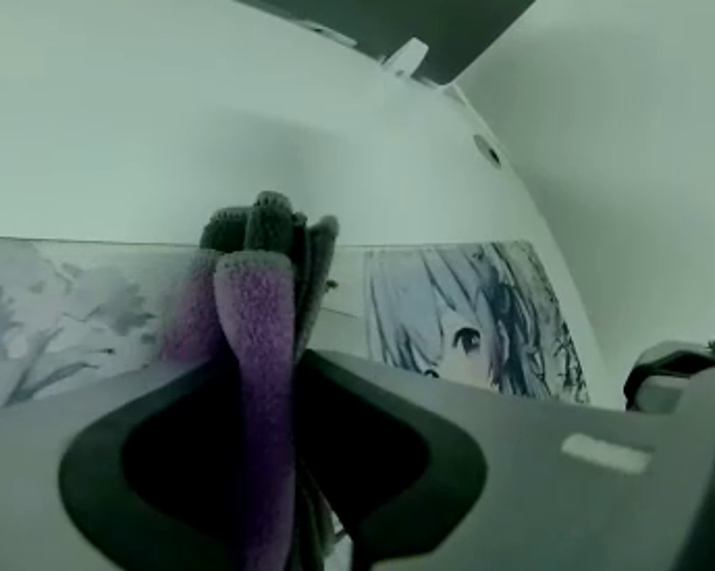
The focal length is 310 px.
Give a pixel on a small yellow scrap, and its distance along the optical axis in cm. Small yellow scrap not found
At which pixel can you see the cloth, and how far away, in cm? (x=262, y=285), 9.5 cm
